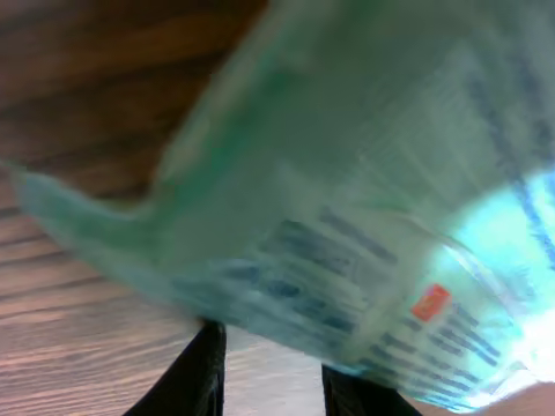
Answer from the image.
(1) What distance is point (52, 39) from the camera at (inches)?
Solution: It's roughly 2in from the lens.
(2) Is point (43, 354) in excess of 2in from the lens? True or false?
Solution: True
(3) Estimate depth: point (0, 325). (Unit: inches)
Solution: Roughly 3in from the viewpoint.
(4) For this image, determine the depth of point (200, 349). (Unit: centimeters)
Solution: 8cm or so.
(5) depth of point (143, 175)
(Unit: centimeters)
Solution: About 6cm from the camera.
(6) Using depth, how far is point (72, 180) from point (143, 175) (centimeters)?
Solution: About 1cm, straight-line.
